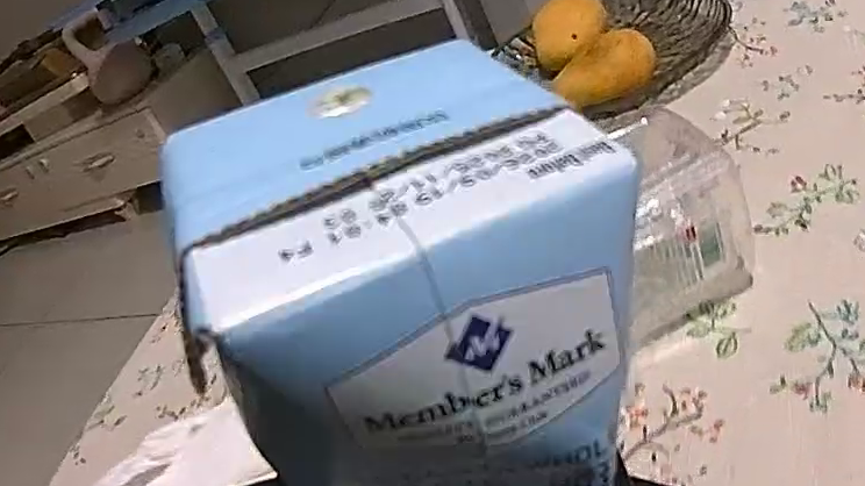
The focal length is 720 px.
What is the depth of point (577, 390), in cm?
7.5
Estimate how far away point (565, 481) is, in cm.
8.4
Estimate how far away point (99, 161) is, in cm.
168.7
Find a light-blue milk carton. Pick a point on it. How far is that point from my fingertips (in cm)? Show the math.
Where the fingertips would meet: at (459, 451), depth ≈ 12.9 cm
Light-blue milk carton: at (405, 244), depth ≈ 6.2 cm
Forward = object depth − fingertip depth = 6.2 − 12.9 = -6.7 cm
Right of the fingertips ≈ -0.5 cm
Down from the fingertips ≈ -3.7 cm
Straight-line distance = √(forward² + right² + down²) = √((-6.7)² + (-0.5)² + (-3.7)²) = 7.7 cm
